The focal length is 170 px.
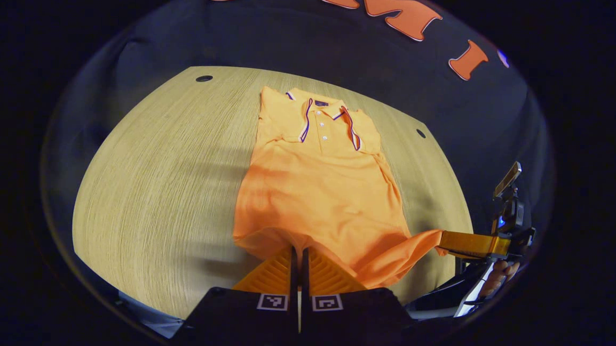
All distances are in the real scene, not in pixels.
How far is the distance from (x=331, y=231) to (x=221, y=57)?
714 millimetres

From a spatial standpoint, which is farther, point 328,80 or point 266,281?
point 328,80

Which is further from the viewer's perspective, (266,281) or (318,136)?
(318,136)

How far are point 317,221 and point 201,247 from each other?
16.0cm

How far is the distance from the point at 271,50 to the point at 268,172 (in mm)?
521

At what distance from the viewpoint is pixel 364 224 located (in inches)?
9.72

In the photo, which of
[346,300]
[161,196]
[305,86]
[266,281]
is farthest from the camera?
[305,86]

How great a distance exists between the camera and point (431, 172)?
43.6 centimetres

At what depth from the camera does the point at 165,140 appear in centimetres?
23.0

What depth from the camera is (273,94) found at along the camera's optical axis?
401mm

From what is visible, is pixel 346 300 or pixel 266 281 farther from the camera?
pixel 266 281

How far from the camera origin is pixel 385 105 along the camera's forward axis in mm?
647

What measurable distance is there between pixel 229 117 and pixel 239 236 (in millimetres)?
270

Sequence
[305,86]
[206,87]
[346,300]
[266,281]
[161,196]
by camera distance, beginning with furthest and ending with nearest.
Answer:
[305,86] > [206,87] > [161,196] > [266,281] > [346,300]

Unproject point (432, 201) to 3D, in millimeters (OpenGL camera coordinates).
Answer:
(323, -80, -351)

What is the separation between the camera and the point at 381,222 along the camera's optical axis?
259 millimetres

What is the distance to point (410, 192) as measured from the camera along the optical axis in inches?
13.50

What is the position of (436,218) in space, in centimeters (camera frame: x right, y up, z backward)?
(32.3, -12.3, -32.1)

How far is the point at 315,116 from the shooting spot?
1.305 ft

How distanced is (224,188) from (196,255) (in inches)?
4.46

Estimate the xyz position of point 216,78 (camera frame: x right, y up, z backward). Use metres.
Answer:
(-0.289, 0.355, -0.418)

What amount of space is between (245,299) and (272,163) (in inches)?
9.12

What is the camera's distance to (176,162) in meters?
0.21
